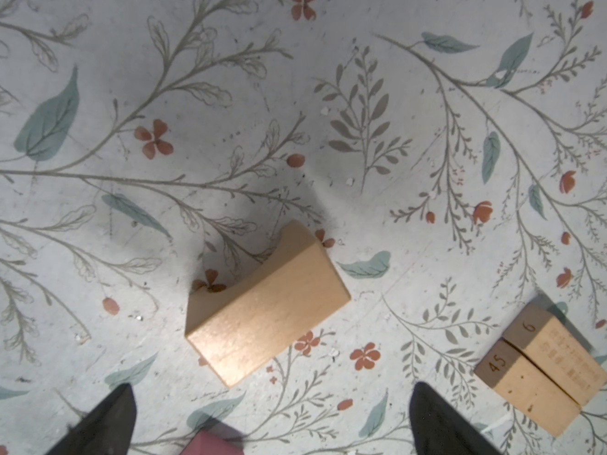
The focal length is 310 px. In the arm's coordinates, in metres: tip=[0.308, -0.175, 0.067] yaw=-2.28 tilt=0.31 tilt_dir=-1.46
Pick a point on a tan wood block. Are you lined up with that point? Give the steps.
Tan wood block: at (267, 301)
Spot straight below the gripper: (254, 348)
Error right in the image ≈ 0.006 m
Error up in the image ≈ 0.018 m
Image right, in the arm's axes = (cos(yaw), sin(yaw)) = (cos(-2.28), sin(-2.28)) = (-0.651, -0.759)
Image up, in the arm's axes = (-sin(yaw), cos(yaw)) = (0.759, -0.651)
Move = error right × image right + error up × image up = 0.006 × (-0.651, -0.759) + 0.018 × (0.759, -0.651) = (0.010, -0.016) m
Target = tip + move = (0.308, -0.175) + (0.010, -0.016) = (0.318, -0.191) m
Distance to move = √(0.010² + (-0.016)²) = 0.019 m
Lined up (within 0.02 m)? 0.019 < 0.02, so yes
